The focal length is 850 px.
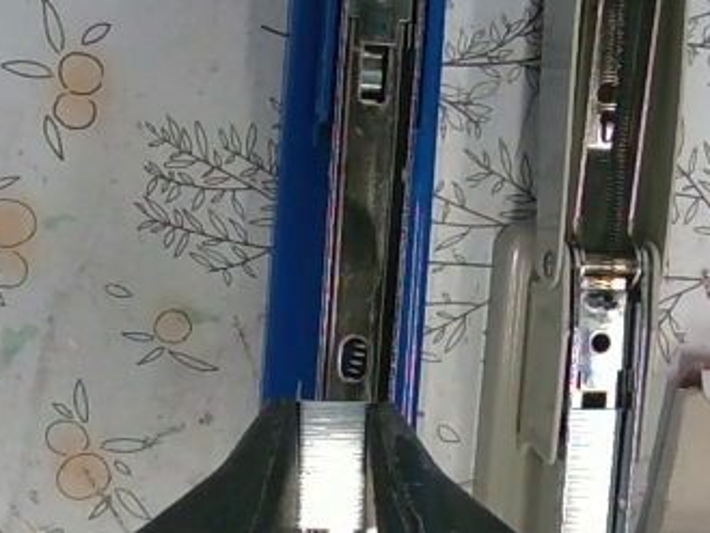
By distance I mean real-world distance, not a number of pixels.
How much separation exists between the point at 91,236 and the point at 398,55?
7.9 centimetres

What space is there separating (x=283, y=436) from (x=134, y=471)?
0.089m

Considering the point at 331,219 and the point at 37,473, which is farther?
the point at 37,473

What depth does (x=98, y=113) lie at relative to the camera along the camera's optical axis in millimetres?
185

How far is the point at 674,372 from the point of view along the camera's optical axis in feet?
0.668

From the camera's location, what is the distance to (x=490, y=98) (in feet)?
0.628

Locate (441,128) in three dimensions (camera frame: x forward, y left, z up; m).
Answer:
(0.191, -0.019, 0.031)

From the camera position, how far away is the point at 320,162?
0.176 metres

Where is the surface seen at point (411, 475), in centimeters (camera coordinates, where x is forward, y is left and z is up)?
(10.5, -0.7, -2.6)

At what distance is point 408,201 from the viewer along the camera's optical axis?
165 millimetres

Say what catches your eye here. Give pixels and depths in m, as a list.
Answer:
- short silvery staple strip (335,473): 0.152 m

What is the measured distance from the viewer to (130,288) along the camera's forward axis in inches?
7.48

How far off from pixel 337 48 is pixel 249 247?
5.1 centimetres

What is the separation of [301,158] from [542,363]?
67mm

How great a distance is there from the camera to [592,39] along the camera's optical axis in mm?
167

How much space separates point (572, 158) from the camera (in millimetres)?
171

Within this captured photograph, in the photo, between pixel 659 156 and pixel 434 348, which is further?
pixel 434 348
